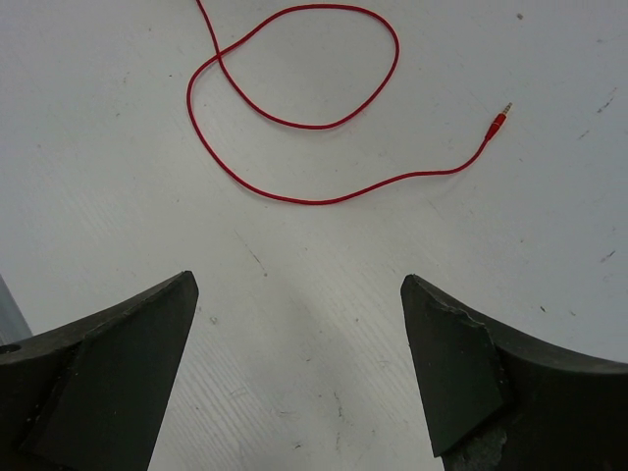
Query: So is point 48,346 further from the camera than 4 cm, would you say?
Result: Yes
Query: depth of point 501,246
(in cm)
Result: Roughly 28.7 cm from the viewpoint.
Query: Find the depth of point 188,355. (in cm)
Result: Around 26.2 cm.
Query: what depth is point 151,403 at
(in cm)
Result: Close to 11.1 cm.
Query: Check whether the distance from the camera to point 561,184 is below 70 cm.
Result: Yes
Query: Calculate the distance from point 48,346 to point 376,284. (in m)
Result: About 0.225 m apart.
